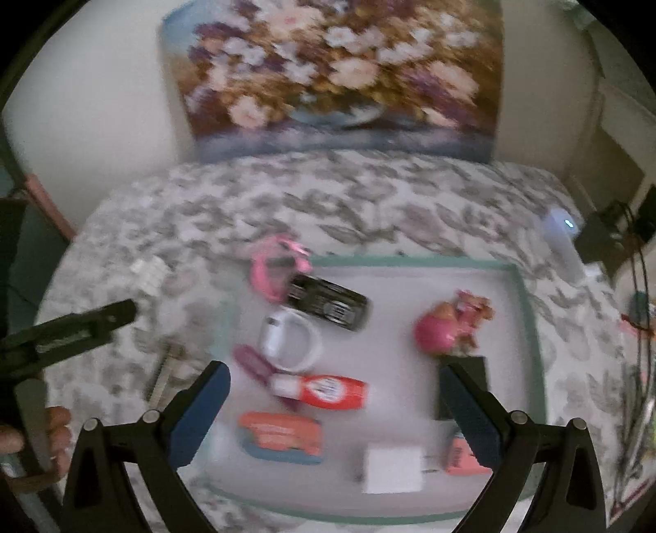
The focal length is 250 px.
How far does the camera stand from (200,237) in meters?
0.33

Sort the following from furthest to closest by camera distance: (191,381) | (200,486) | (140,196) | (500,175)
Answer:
(140,196) → (500,175) → (191,381) → (200,486)

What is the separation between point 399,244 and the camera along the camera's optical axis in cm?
27.4

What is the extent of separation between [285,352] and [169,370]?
142 mm

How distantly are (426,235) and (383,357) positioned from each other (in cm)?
15.4

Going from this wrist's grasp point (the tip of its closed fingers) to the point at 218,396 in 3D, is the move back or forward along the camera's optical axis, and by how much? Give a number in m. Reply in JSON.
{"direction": "back", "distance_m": 0.039}

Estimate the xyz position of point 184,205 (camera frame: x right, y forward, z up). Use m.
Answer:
(-0.268, 0.383, 0.151)

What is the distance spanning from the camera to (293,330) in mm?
235

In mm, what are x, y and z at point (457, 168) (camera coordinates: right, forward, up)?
(205, 344, 197)

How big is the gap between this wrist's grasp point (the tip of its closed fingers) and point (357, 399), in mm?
69

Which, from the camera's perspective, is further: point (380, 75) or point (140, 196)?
point (140, 196)

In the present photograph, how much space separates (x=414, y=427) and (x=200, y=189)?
490mm

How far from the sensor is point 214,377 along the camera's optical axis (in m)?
0.09

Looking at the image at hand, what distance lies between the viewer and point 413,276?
24.7 centimetres

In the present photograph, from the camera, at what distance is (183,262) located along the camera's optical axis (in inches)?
12.10

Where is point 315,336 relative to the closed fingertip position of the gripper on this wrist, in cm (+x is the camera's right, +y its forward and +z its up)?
(-1.6, 8.1, -0.4)

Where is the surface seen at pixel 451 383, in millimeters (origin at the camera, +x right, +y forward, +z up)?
(50, 93, -40)

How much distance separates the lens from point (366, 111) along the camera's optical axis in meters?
0.34

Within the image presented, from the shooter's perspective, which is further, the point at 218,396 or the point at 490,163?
the point at 490,163

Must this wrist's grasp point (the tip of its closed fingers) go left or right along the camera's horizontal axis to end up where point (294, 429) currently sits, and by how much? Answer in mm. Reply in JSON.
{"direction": "left", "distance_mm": 30}

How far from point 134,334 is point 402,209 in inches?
15.45

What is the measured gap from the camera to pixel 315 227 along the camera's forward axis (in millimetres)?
302

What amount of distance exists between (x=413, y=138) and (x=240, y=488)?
51.8 centimetres

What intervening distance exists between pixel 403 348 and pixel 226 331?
163 millimetres

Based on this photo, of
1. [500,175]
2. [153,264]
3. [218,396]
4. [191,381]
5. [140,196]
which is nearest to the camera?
[218,396]

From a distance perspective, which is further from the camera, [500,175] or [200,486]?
[500,175]

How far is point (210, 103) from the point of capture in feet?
1.13
